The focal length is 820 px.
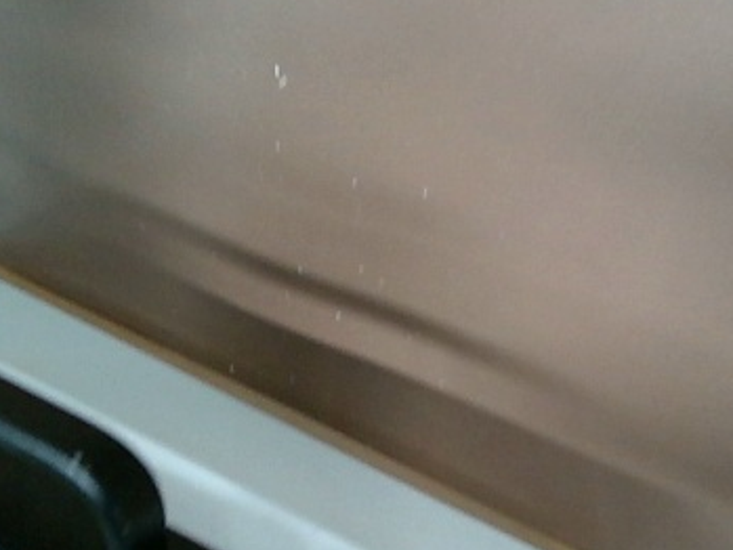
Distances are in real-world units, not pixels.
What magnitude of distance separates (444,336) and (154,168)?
0.136 meters

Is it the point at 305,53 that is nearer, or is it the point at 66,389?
the point at 305,53

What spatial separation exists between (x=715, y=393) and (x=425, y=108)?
0.133 metres

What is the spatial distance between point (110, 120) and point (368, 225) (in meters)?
0.119

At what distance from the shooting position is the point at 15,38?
34.7 centimetres

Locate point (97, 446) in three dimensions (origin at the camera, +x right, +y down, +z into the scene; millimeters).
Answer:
(-73, 47, 225)

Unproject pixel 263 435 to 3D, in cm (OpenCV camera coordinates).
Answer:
(-4.0, 6.3, 31.8)

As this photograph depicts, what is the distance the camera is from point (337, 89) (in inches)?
11.15

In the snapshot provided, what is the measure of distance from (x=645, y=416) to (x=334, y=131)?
0.480 ft

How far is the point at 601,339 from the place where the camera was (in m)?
0.268

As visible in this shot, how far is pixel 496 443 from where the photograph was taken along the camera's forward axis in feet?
1.003

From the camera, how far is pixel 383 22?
266 millimetres

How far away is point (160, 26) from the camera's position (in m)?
0.310

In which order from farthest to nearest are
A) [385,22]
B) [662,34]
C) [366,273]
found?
[366,273] → [385,22] → [662,34]

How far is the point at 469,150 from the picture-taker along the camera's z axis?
10.52 inches

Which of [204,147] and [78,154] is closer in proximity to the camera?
[204,147]

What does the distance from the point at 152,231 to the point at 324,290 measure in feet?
0.276

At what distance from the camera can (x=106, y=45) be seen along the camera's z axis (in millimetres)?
326

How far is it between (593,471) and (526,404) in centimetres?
3.5

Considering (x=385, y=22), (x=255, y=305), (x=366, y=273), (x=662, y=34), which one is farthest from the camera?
(x=255, y=305)

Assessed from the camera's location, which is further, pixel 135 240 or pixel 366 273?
pixel 135 240

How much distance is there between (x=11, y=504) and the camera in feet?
0.775

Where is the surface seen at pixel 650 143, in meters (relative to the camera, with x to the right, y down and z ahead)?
(0.084, -0.039, 0.238)
